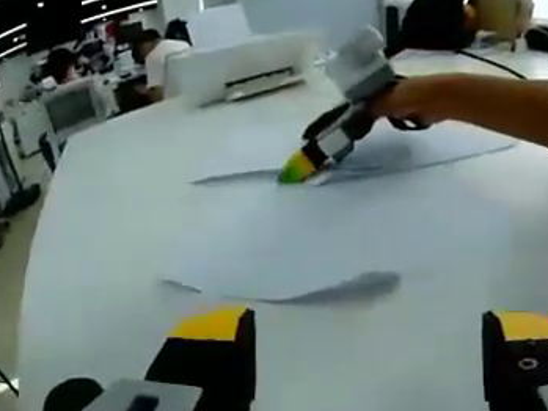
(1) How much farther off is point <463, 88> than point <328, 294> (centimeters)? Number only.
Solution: 5.0
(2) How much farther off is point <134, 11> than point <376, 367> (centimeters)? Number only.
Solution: 541.0
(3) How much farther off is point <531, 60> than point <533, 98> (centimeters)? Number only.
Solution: 66.0
